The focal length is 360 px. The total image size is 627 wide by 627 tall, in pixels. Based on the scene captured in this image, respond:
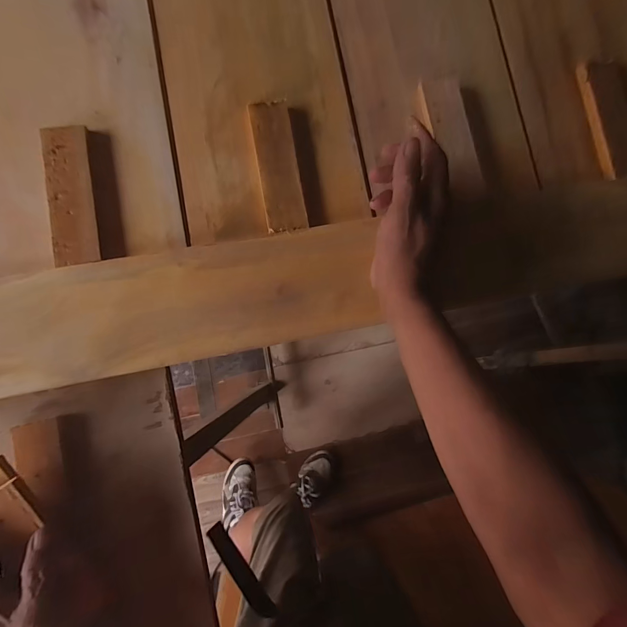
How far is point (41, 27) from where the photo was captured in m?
0.399

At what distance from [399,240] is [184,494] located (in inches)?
13.51

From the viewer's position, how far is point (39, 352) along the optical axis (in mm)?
350

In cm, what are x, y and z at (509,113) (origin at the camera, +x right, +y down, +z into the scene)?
(24.1, -24.6, 45.1)

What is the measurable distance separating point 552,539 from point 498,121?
444 millimetres

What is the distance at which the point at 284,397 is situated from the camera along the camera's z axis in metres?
1.286

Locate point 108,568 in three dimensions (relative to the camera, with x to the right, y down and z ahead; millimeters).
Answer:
(-208, 259, 367)

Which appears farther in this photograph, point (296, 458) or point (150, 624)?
point (296, 458)

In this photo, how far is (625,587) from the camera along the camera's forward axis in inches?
9.62

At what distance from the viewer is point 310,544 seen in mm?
723

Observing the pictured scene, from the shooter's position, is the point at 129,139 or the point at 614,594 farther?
the point at 129,139

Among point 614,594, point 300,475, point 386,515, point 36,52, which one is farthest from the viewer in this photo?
point 300,475

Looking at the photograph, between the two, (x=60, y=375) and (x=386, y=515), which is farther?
(x=386, y=515)

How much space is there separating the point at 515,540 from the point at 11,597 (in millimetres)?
415

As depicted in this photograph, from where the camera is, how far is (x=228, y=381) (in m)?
1.247

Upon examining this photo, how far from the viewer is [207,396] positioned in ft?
3.601

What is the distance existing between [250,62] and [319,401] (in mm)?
1071

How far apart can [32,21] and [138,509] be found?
54.8 centimetres

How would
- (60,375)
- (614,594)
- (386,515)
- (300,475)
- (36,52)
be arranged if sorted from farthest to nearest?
(300,475)
(386,515)
(36,52)
(60,375)
(614,594)

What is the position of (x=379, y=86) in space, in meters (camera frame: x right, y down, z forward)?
(0.079, -0.272, 0.436)

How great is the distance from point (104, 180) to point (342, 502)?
44.11 inches

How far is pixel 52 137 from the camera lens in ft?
1.229

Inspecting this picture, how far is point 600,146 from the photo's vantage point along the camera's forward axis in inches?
17.77
